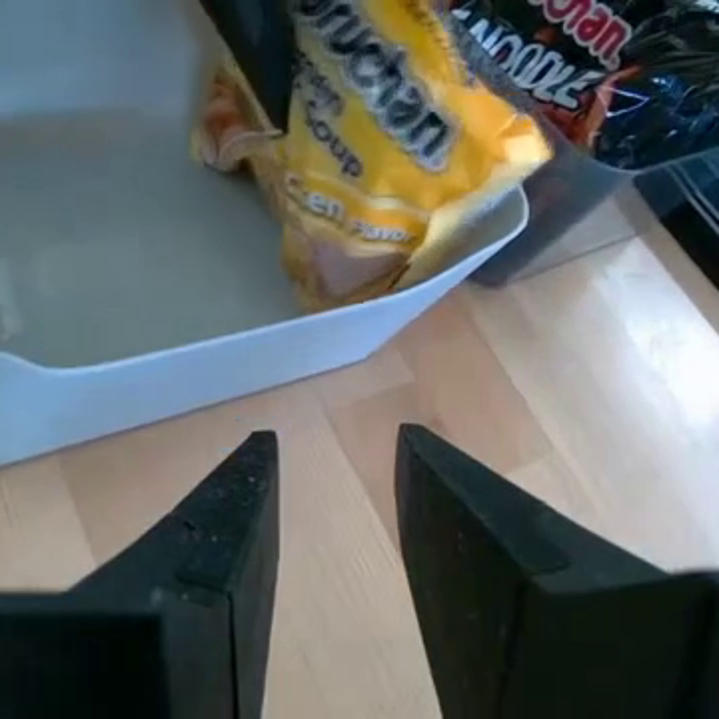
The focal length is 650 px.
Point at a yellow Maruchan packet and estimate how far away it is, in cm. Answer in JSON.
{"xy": [408, 148], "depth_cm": 18.5}
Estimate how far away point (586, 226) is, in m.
0.30
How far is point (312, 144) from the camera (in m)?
0.21
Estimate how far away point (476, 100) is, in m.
0.18
